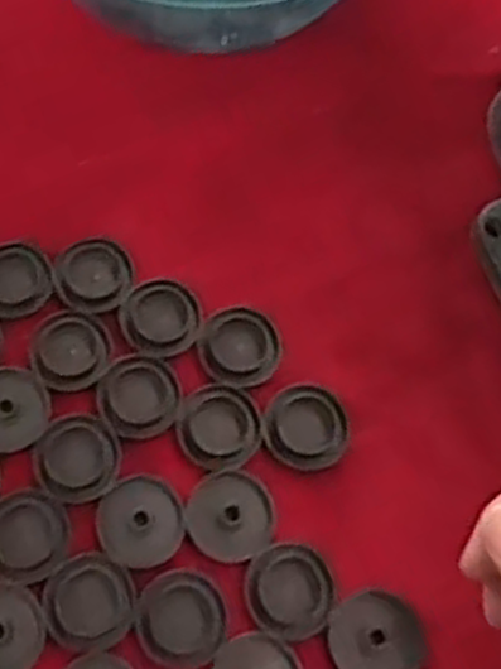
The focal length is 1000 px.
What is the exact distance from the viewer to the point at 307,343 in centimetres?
41.9

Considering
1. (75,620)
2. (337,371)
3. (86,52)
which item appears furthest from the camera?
(86,52)

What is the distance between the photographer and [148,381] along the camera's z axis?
15.92 inches

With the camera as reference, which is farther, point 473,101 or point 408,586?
point 473,101

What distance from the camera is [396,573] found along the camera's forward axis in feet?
1.278

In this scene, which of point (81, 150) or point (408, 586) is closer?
point (408, 586)

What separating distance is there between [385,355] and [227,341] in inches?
2.57

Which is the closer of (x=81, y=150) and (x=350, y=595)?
(x=350, y=595)

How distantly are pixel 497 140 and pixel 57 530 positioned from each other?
0.827 feet

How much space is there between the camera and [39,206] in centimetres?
43.9

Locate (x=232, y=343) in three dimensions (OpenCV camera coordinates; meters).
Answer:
(-0.007, 0.003, 0.413)

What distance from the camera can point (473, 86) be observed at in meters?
0.465

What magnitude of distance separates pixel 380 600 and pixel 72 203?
206mm

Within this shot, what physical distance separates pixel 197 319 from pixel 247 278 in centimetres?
3.1

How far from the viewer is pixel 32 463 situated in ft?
1.283

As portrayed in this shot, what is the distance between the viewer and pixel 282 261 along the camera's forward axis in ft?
1.409

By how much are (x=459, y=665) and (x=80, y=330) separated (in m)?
0.187

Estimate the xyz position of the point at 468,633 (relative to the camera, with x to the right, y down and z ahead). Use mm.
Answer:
(77, 105, 383)

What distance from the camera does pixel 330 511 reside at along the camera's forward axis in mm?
396

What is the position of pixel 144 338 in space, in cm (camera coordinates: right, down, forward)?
(-4.3, 0.2, 40.9)

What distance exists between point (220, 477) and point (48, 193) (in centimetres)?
14.8

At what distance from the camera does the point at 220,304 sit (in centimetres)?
42.6

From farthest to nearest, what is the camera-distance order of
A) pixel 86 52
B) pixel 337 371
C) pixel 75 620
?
pixel 86 52
pixel 337 371
pixel 75 620
